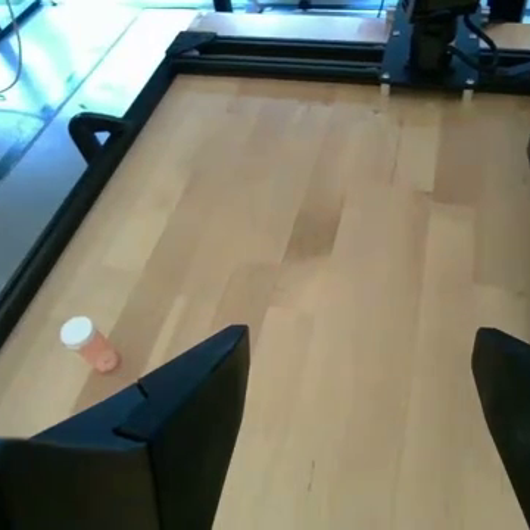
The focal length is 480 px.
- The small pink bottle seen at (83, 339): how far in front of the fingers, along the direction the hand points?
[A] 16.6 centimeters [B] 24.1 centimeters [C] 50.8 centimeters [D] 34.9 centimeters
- [B]
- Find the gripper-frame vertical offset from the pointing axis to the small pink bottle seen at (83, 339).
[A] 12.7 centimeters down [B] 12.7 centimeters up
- [A]
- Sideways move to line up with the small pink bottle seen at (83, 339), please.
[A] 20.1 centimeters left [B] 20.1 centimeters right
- [A]
